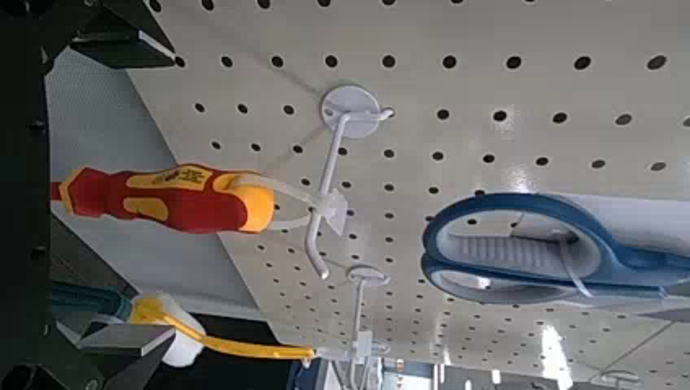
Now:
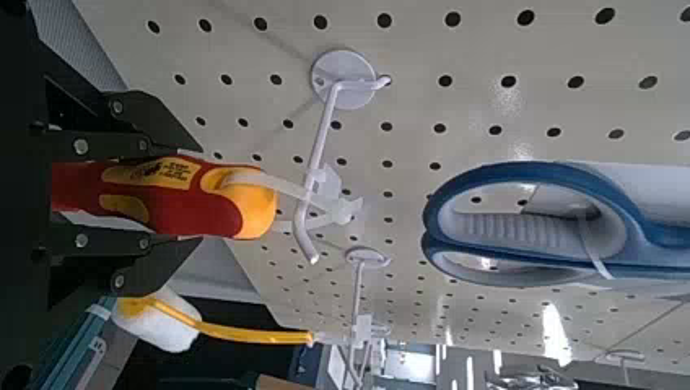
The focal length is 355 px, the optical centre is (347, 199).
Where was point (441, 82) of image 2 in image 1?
[439, 115]
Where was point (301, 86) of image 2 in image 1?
[312, 116]
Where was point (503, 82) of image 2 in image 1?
[495, 116]
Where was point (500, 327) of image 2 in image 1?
[497, 346]
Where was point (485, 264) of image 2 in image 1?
[481, 283]
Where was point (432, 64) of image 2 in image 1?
[431, 100]
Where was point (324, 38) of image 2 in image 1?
[334, 75]
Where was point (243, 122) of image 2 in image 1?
[255, 147]
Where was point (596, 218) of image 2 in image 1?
[575, 242]
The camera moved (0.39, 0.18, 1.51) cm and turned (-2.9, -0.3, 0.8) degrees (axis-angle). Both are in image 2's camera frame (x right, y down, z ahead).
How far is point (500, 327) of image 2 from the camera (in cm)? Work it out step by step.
In image 1: (497, 346)
Lens distortion: small
Corrected for the turn = (497, 346) rotated by (2.9, 0.3, -0.8) degrees = (498, 324)
Parallax in y = 324 − 327 = -3 px, too small to triangulate
Estimated depth ≈ 38.5 cm
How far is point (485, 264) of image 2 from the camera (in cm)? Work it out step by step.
In image 1: (481, 283)
Lens distortion: small
Corrected for the turn = (481, 283) rotated by (2.9, 0.3, -0.8) degrees = (483, 263)
Parallax in x = 483 − 485 = -2 px, too small to triangulate
Estimated depth ≈ 28.9 cm
